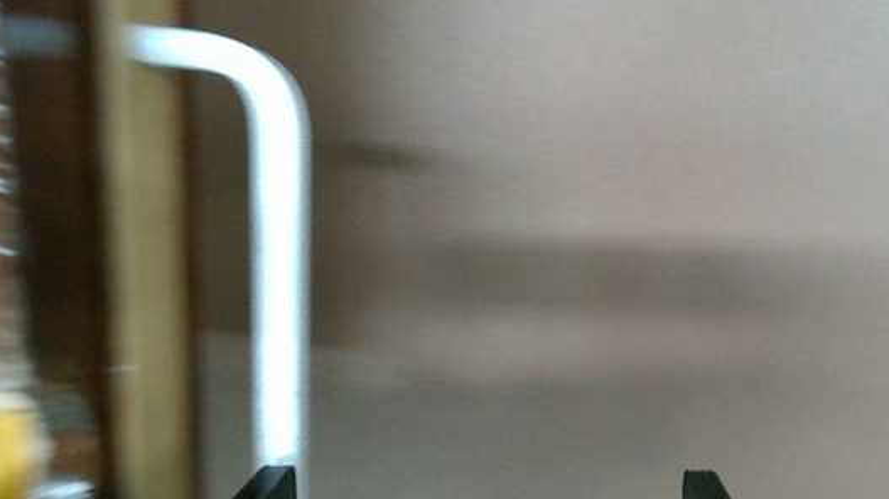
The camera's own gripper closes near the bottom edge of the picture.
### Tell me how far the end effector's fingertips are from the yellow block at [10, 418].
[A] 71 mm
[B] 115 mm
[B] 115 mm

